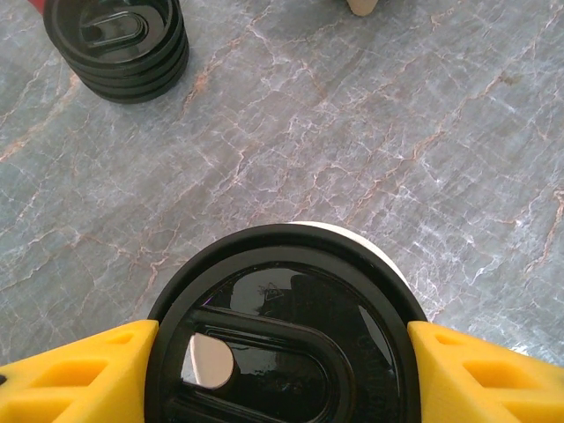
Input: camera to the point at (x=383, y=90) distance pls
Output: The point at (x=383, y=90) sits about 26.6 centimetres away.
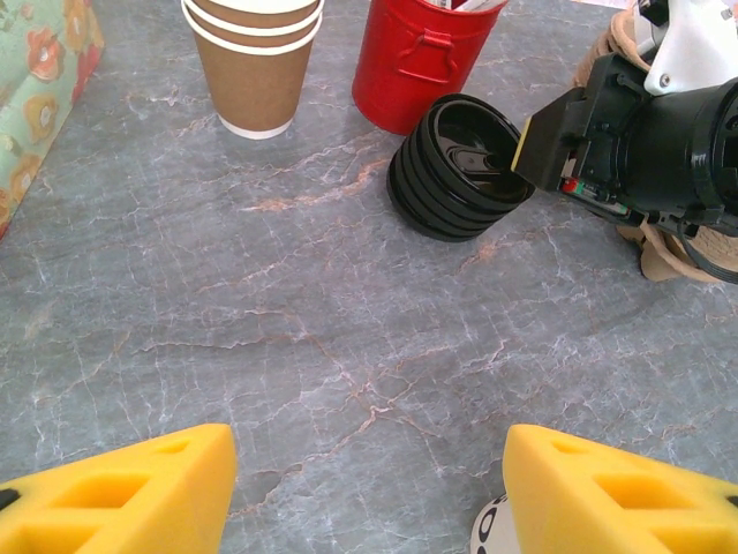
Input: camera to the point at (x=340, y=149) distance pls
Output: The point at (x=340, y=149) sits about 36.8 centimetres away.
